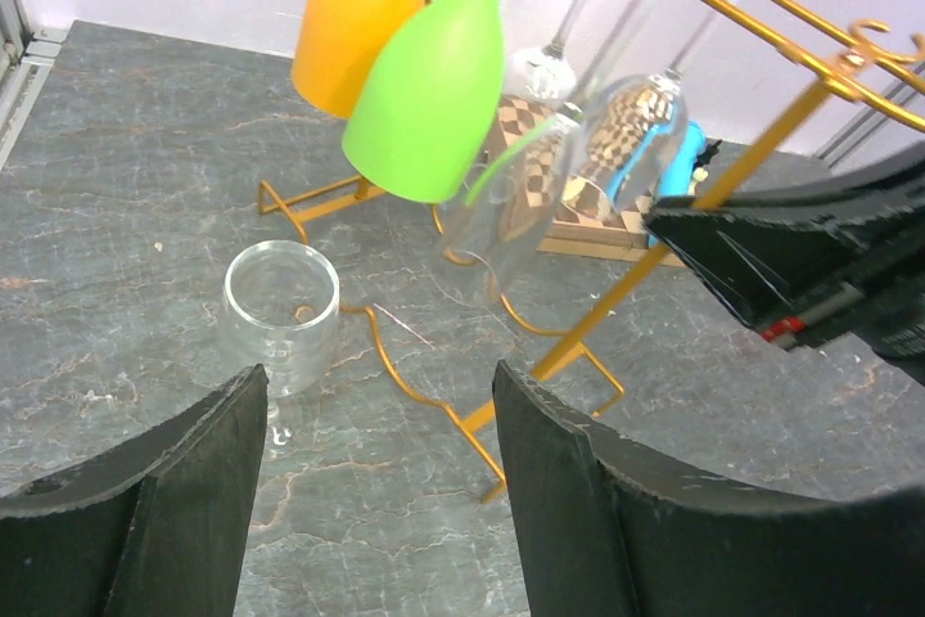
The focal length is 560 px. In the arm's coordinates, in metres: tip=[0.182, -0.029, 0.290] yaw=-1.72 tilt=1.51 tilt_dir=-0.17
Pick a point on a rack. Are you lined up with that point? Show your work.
Rack: at (831, 76)
Where the gripper would land if lowered vertically: (288, 579)
Offset right in the picture: about 0.171 m
Offset up in the picture: about 0.130 m
Picture right, in the arm's axes = (cos(yaw), sin(yaw)) = (cos(-1.72), sin(-1.72)) = (-0.149, -0.989)
Picture up, in the arm's axes = (-sin(yaw), cos(yaw)) = (0.989, -0.149)
Move = offset right * picture right + offset up * picture up = 0.171 * (-0.149, -0.989) + 0.130 * (0.989, -0.149) = (0.103, -0.188) m
Target = tip + move = (0.182, -0.029) + (0.103, -0.188) = (0.285, -0.217) m
Distance to move = sqrt(0.103^2 + (-0.188)^2) = 0.214 m
Lined up (within 0.02 m)? 0.214 >= 0.02, so no
